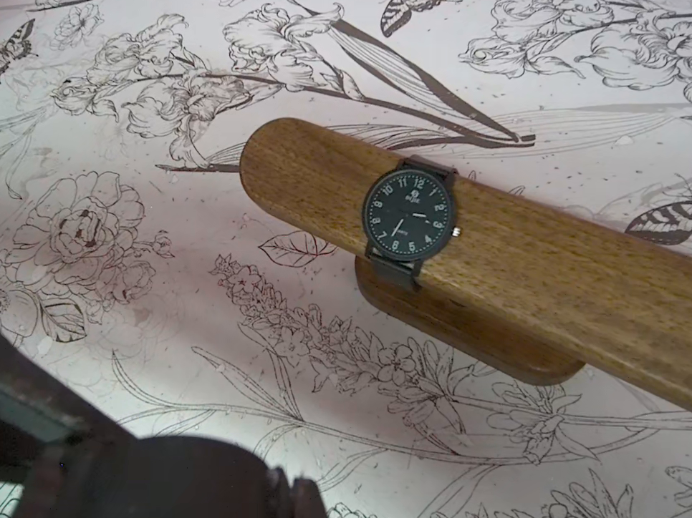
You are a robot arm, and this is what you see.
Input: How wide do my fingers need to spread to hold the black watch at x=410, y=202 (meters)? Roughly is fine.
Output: 0.04 m.
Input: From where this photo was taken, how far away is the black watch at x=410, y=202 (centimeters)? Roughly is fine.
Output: 22 cm.
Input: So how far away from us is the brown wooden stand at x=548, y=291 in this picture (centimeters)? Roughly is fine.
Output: 19 cm.
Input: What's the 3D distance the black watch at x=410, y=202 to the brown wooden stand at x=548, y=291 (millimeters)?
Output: 64 mm.
